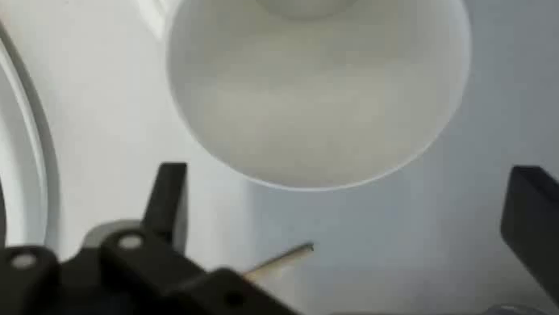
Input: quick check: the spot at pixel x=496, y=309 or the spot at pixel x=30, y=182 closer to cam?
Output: the spot at pixel x=30, y=182
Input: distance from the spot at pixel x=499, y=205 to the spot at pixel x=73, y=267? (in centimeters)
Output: 28.5 cm
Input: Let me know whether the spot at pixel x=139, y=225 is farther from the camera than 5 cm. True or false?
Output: true
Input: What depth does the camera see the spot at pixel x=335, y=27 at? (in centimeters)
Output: 27.4 cm
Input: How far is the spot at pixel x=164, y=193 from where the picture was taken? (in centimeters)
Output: 13.6 cm
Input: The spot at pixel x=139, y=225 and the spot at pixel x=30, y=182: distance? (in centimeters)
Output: 21.1 cm
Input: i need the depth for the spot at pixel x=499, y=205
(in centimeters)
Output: 34.7 cm
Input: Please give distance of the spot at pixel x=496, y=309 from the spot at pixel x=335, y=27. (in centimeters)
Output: 22.9 cm
